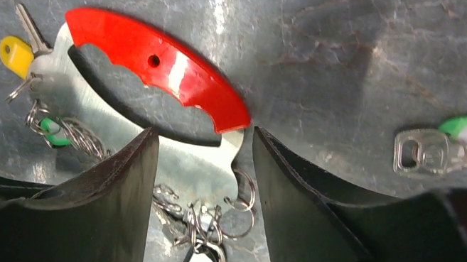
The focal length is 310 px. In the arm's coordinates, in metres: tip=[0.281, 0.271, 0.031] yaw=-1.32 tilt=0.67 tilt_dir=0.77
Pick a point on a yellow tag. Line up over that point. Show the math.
Yellow tag: at (16, 56)
Spot straight below the gripper: (215, 124)
Error right in the image ~ -0.140 m
Error up in the image ~ 0.030 m
Image right, in the arm's axes = (cos(yaw), sin(yaw)) = (cos(-1.32), sin(-1.32)) = (0.248, -0.969)
Image up, in the arm's axes = (-sin(yaw), cos(yaw)) = (0.969, 0.248)
Move = error right * image right + error up * image up = -0.140 * (0.248, -0.969) + 0.030 * (0.969, 0.248) = (-0.006, 0.143) m
Target = tip + move = (0.281, 0.271) + (-0.006, 0.143) = (0.275, 0.414) m
Length of the move = sqrt((-0.006)**2 + 0.143**2) = 0.143 m
Lined up already (within 0.02 m)? 0.143 >= 0.02, so no
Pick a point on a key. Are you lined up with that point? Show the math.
Key: at (40, 47)
Spot straight below the gripper: (215, 124)
Error right in the image ~ -0.118 m
Error up in the image ~ 0.036 m
Image right, in the arm's axes = (cos(yaw), sin(yaw)) = (cos(-1.32), sin(-1.32)) = (0.248, -0.969)
Image up, in the arm's axes = (-sin(yaw), cos(yaw)) = (0.969, 0.248)
Move = error right * image right + error up * image up = -0.118 * (0.248, -0.969) + 0.036 * (0.969, 0.248) = (0.006, 0.123) m
Target = tip + move = (0.281, 0.271) + (0.006, 0.123) = (0.287, 0.394) m
Length of the move = sqrt(0.006**2 + 0.123**2) = 0.123 m
Lined up (within 0.02 m)? 0.123 >= 0.02, so no
